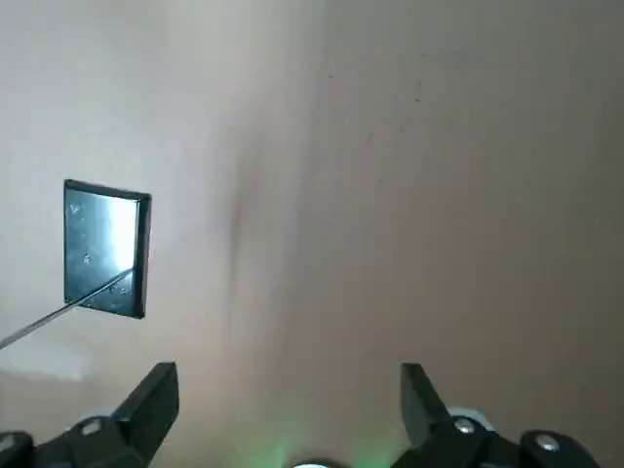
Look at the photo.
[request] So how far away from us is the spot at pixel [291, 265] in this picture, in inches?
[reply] about 22.8 inches
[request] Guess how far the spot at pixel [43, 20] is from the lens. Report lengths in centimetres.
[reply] about 52.1 centimetres
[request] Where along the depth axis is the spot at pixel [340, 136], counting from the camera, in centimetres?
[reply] about 52.4 centimetres
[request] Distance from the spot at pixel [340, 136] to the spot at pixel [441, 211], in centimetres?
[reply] about 17.7 centimetres
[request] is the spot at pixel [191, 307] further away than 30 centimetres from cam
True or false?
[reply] true
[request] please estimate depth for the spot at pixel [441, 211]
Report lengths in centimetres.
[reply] about 53.7 centimetres
